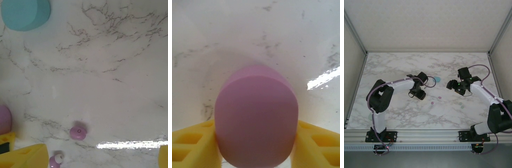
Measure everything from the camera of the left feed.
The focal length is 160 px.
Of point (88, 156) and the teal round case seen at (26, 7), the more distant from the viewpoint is point (88, 156).
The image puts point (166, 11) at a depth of 5.4 inches.
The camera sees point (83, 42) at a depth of 7.3 inches.
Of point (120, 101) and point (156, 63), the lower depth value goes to point (156, 63).
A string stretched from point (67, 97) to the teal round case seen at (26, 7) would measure 4.4 inches.
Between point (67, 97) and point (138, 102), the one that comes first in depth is point (138, 102).
